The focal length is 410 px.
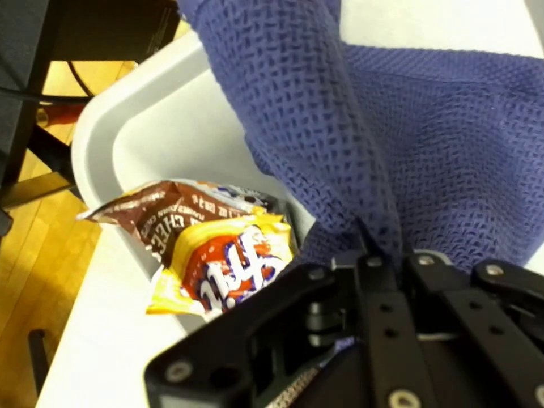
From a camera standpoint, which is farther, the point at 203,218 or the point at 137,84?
the point at 137,84

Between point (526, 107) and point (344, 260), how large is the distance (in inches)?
5.25

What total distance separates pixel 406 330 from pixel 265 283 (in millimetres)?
186

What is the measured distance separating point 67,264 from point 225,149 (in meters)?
1.257

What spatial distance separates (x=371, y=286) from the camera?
10.7 cm

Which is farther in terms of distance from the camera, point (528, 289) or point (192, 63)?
point (192, 63)

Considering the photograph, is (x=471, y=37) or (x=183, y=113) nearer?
(x=471, y=37)

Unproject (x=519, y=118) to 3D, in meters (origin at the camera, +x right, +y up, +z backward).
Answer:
(0.119, 0.041, -0.190)

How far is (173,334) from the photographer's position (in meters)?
0.312

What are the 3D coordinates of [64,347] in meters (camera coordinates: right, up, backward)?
(-0.175, -0.122, -0.368)

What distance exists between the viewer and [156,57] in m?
0.245

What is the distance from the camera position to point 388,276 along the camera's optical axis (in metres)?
0.113

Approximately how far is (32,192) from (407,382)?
31.4 centimetres

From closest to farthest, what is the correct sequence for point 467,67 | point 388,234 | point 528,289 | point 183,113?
point 528,289
point 388,234
point 467,67
point 183,113

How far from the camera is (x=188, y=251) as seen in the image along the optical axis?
0.253 m

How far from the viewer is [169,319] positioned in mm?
306

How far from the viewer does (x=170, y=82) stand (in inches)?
10.04

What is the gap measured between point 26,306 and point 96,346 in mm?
1311

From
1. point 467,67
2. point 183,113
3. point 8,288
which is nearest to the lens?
point 467,67

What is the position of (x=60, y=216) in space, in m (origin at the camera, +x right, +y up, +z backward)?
(-0.632, -0.036, -1.291)

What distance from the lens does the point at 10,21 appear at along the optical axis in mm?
257

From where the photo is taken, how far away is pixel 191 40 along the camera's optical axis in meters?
0.235

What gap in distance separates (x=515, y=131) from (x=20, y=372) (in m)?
1.840
